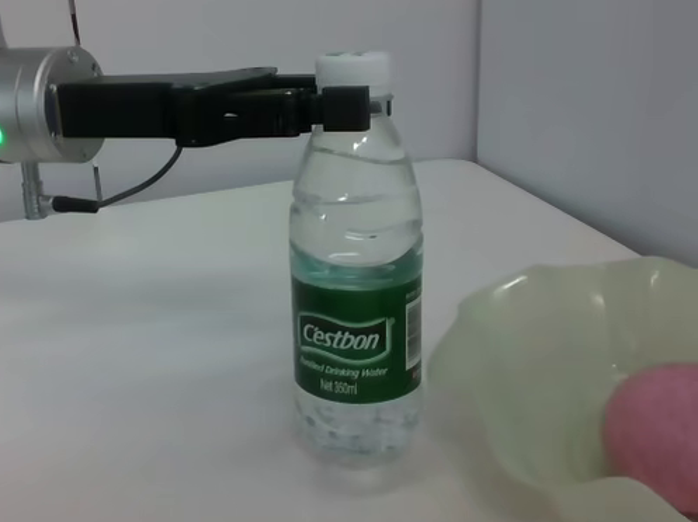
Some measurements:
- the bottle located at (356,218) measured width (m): 0.055
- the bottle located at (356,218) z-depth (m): 0.341
